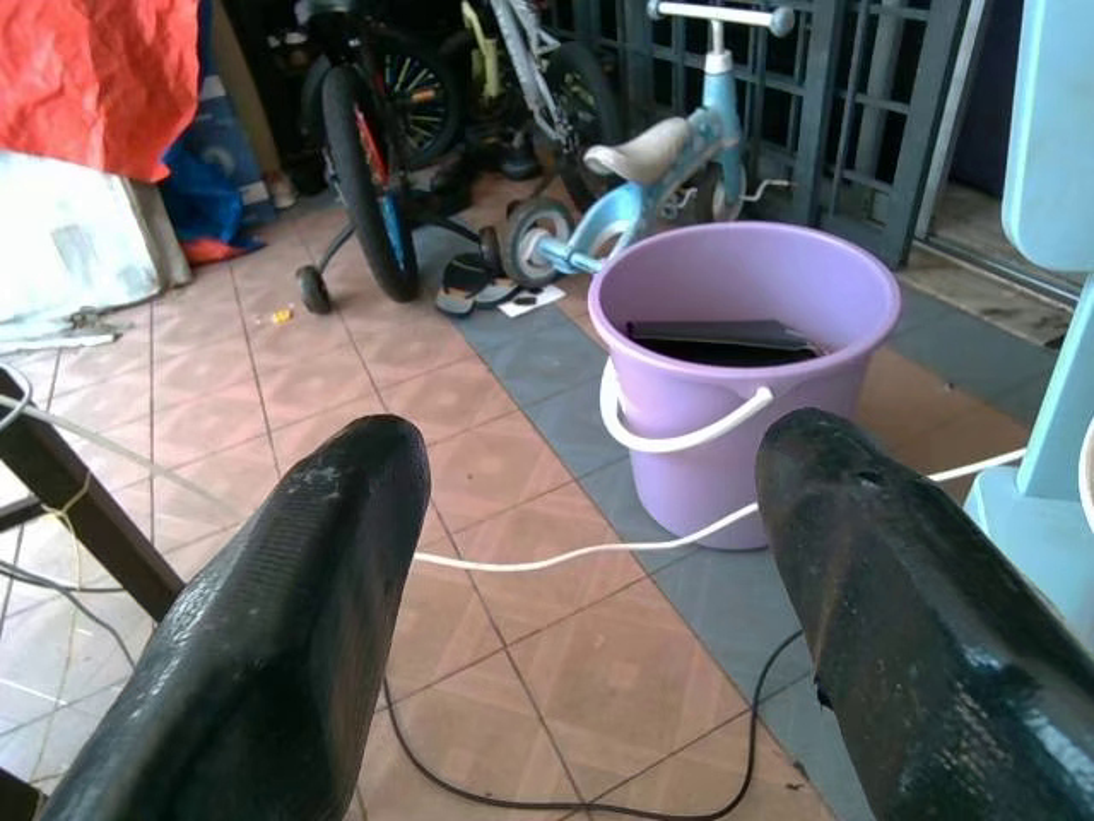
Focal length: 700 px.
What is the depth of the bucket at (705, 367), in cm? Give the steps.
Actual span ≈ 36.1 cm
Edge pixels: (604, 418), (891, 274)
Span in pixels = sqrt((891 - 604)^2 + (418 - 274)^2) = 321 px
Depth = focal length * actual span / span in pixels = 700 * 36.1 / 321 = 78.7 cm
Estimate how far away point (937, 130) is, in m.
1.15
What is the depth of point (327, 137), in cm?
117.4
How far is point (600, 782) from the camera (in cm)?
69.9
